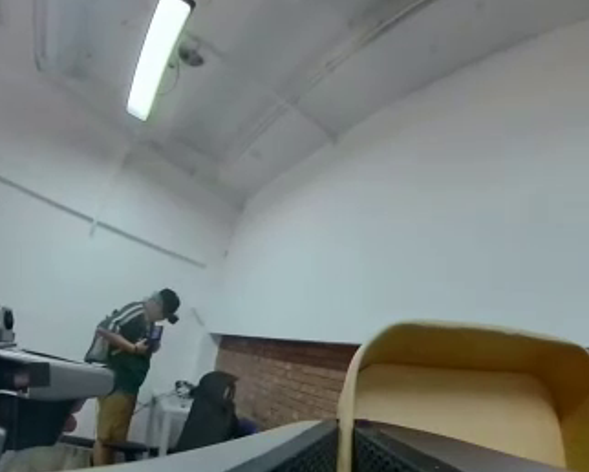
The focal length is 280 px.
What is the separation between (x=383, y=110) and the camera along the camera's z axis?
1.987 m

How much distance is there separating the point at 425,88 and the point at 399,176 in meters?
0.763

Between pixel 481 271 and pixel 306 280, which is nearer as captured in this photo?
pixel 481 271

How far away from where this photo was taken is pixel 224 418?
1.127m

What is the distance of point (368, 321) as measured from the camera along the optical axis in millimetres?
1222

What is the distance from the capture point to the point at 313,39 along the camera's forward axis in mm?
1720

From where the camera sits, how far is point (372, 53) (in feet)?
5.459

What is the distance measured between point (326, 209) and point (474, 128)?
1097 mm

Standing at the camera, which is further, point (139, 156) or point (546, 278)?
point (139, 156)

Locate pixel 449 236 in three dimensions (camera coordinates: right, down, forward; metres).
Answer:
(0.655, -0.012, 1.067)

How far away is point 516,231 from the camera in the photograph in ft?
2.702

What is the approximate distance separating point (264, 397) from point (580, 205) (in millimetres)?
2189

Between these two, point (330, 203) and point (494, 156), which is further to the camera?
point (330, 203)

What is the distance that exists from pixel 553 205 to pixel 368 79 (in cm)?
152.8

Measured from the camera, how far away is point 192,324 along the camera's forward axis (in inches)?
116.67

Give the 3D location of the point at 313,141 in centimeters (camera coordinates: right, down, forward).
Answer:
(15.7, -85.8, 250.9)

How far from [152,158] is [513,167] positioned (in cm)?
348.2

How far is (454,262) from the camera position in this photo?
989 mm

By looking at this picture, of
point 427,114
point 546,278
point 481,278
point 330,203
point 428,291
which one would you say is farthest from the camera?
point 330,203

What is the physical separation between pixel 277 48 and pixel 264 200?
1611 mm

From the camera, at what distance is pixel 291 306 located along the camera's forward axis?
1.813m

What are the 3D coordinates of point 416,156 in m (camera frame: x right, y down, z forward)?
(0.670, -0.472, 1.466)

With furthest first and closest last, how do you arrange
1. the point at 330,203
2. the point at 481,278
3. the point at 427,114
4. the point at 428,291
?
1. the point at 330,203
2. the point at 427,114
3. the point at 428,291
4. the point at 481,278
